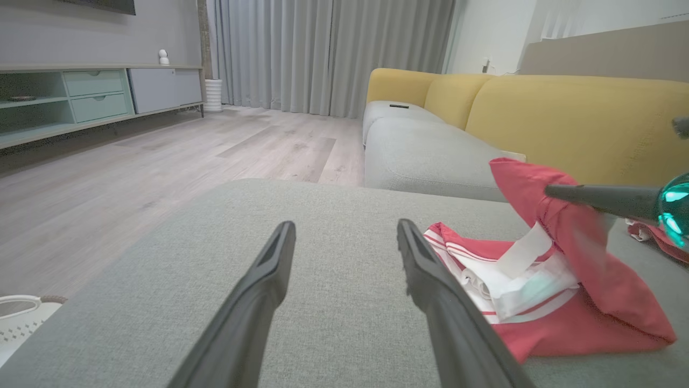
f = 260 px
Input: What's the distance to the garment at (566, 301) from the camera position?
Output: 9.5 in
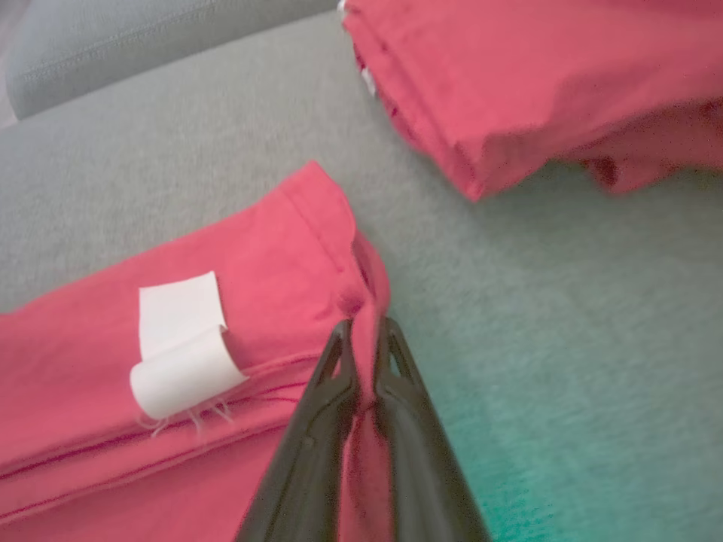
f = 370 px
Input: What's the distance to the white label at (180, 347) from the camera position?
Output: 4.3 in
